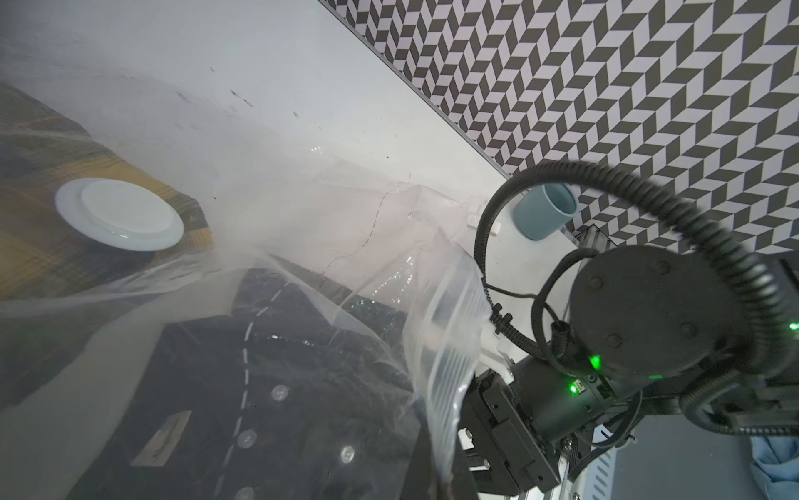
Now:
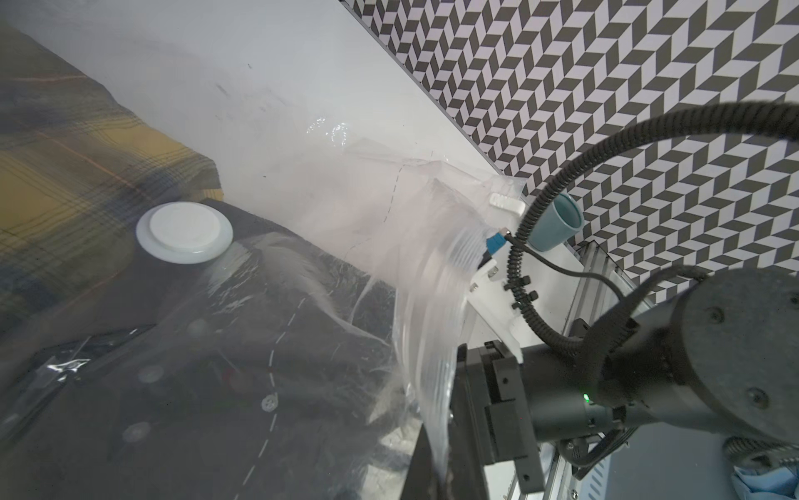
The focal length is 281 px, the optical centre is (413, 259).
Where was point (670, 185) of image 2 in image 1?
[671, 160]
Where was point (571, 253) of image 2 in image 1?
[569, 240]
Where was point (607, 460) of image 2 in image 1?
[612, 458]
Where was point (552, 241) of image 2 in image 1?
[546, 229]
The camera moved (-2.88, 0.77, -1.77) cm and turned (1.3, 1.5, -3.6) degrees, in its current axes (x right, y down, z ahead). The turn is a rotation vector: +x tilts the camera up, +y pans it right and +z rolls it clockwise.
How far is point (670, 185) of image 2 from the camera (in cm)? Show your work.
In image 1: (671, 160)
Lens distortion: small
Without the rotation = (671, 160) rotated by (-1.3, -1.5, 3.6) degrees = (661, 185)
Disparity in x = 661 - 670 = -9 px, too small to triangulate
Estimated depth ≈ 48.0 cm
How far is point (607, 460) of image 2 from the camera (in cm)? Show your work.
In image 1: (612, 458)
Lens distortion: small, but non-square pixels can throw off triangulation
Estimated depth ≈ 38.1 cm
